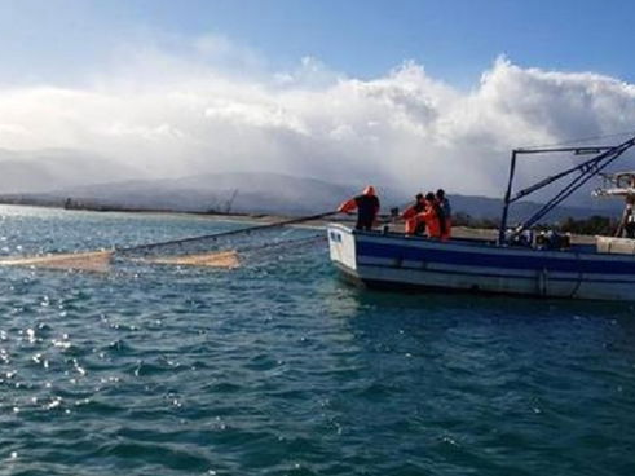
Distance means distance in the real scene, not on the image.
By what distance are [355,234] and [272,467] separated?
18.2 m

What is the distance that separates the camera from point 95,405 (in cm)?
1085

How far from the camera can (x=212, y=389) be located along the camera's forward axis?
12064 millimetres

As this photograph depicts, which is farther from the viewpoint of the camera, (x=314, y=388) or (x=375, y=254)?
(x=375, y=254)

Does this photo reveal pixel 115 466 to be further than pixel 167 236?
No

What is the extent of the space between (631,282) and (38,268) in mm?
21702

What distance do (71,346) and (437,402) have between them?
280 inches

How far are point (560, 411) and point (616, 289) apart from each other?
1746 centimetres

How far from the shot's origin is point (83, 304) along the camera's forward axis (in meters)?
20.8

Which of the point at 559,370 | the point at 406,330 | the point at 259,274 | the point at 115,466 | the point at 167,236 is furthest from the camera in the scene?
the point at 167,236

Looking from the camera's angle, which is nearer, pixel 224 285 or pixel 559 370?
pixel 559 370

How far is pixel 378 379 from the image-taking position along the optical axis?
44.3ft

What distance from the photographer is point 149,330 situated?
17.3 m

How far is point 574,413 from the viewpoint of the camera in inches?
469

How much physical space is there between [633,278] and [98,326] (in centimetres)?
1933

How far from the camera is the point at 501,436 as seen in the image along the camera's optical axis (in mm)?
10414

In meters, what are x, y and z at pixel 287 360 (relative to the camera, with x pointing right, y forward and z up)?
(-0.55, 14.81, -2.30)

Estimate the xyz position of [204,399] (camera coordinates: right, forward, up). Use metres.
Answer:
(-1.62, 11.48, -2.33)

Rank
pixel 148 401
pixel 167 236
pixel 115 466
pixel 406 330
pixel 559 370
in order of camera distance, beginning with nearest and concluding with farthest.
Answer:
pixel 115 466 < pixel 148 401 < pixel 559 370 < pixel 406 330 < pixel 167 236

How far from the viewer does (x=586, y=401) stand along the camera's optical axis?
12.7 m

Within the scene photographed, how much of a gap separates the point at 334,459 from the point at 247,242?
49.2 m

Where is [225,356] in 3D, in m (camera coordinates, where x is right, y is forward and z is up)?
(-1.71, 14.81, -2.22)

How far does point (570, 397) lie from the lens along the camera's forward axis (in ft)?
42.5
